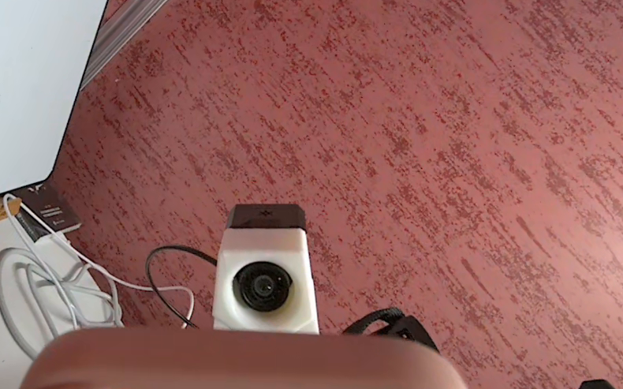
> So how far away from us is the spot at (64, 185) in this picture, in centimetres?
approximately 84.6 cm
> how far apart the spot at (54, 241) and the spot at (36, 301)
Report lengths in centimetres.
approximately 15.3 cm
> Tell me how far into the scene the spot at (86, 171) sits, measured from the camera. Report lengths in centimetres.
approximately 84.1 cm
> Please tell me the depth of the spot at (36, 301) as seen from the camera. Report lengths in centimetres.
approximately 58.4 cm
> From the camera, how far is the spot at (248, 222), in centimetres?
approximately 19.8 cm
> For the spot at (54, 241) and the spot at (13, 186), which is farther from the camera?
the spot at (54, 241)
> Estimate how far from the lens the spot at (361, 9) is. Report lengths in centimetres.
approximately 81.7 cm
